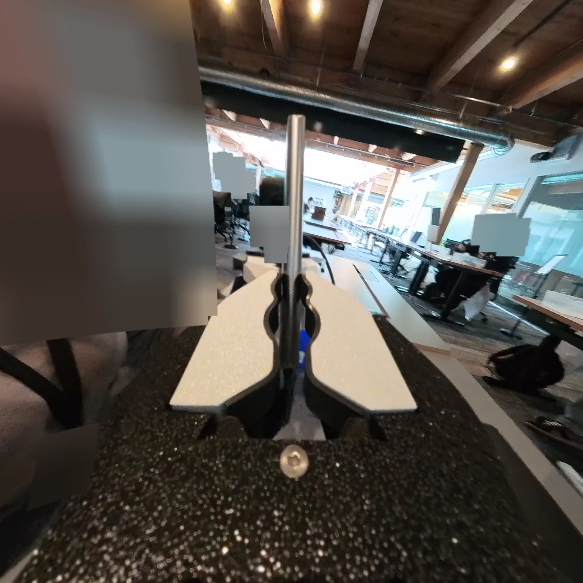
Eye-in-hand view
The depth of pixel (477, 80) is 390 cm.
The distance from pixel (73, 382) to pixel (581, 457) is 245 cm.
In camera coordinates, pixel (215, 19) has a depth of 378 cm.
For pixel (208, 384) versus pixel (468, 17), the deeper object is pixel (468, 17).
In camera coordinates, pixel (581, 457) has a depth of 145 cm.
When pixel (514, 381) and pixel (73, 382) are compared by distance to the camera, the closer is pixel (73, 382).
